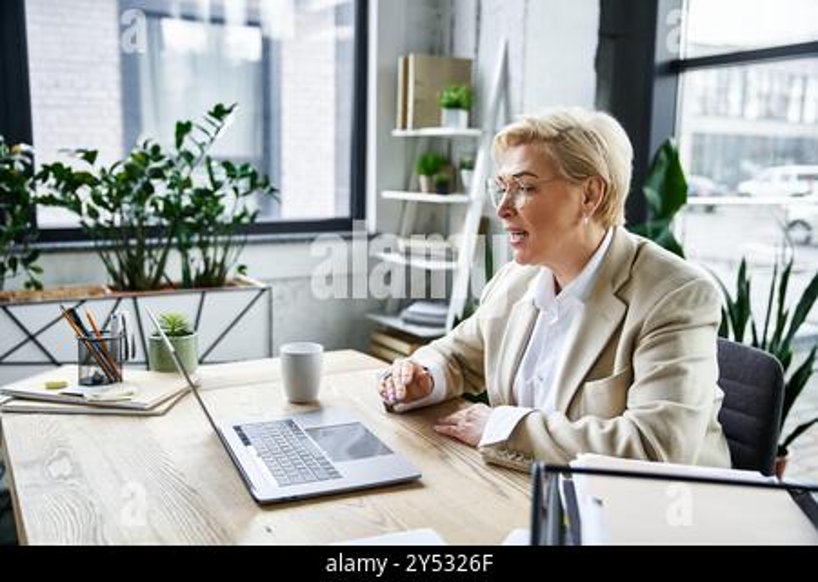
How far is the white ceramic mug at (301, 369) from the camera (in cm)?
150.1
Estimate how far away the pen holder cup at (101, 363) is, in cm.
154.1
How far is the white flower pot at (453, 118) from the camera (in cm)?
320.9
